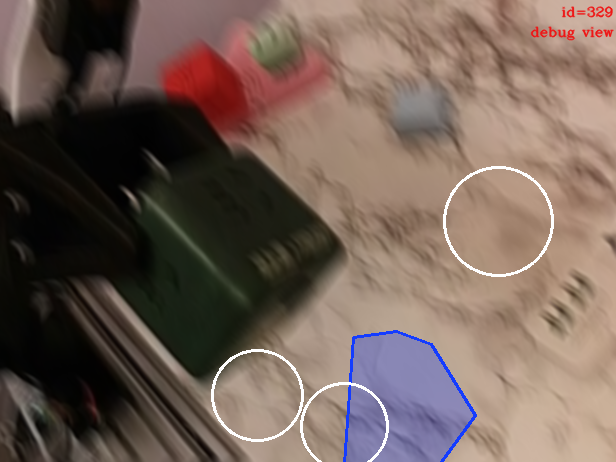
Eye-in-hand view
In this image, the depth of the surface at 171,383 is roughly 21.1 inches.
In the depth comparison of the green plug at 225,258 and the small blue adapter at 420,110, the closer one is the green plug.
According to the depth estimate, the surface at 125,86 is 30.7 inches from the camera.
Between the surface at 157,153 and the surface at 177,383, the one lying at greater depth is the surface at 177,383.
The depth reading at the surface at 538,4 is 21.4 inches.
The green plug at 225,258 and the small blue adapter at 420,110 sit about 14.2 inches from each other.
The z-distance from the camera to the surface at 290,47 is 23.9 inches.
